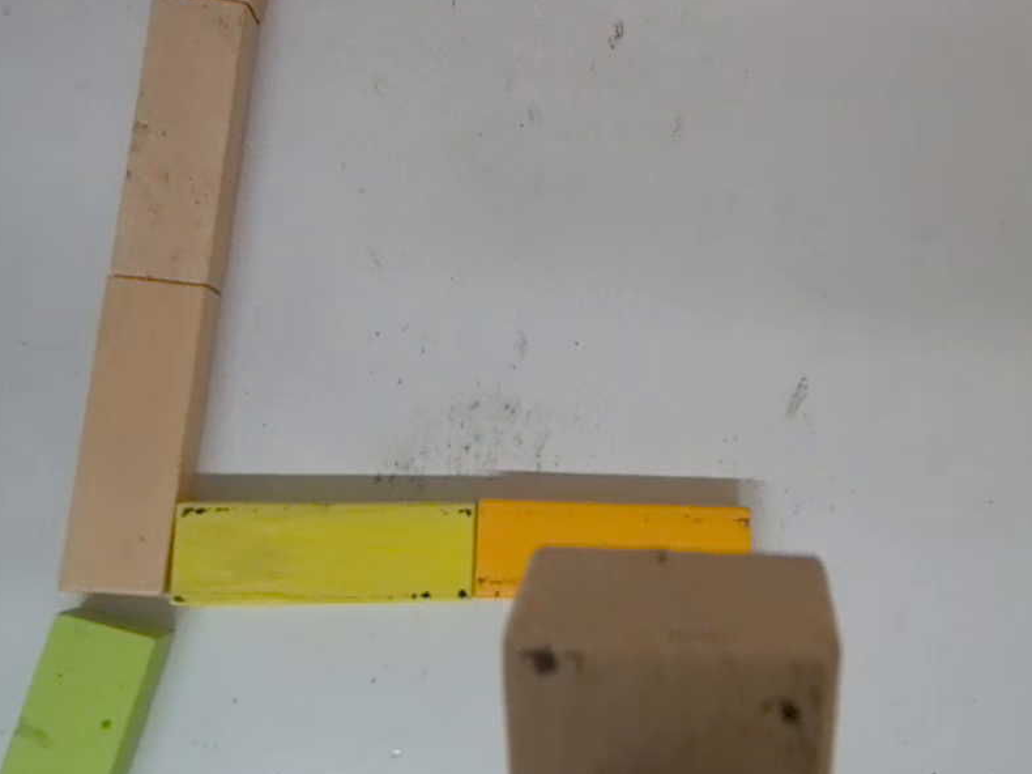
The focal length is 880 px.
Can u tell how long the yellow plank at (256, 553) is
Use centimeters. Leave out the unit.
9.2
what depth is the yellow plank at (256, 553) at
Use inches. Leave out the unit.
10.9
